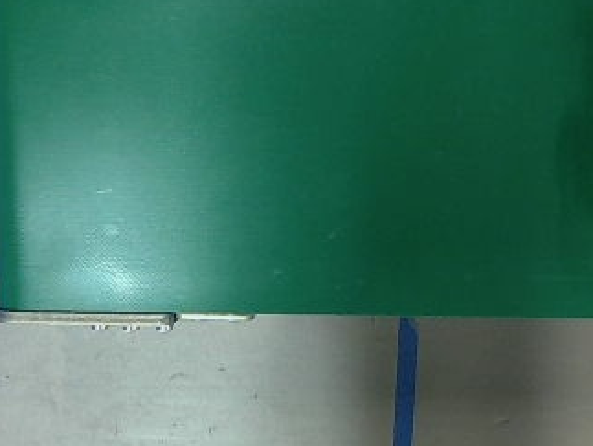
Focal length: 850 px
In three-dimensional space, how far apart are the spot at <568, 166> and the spot at <502, 188>? Tell me briefly. Answer: Around 2.9 centimetres.
Can you tell if the spot at <524, 248> is more than 70 centimetres away from the camera? Answer: no
How far off is the spot at <568, 166> from whoever took this picture? Tell me briefly. Answer: It's about 35.8 centimetres away.
How far is the spot at <202, 189> from the spot at <524, 248>? Tell me briefly. Answer: It's about 13.9 centimetres.
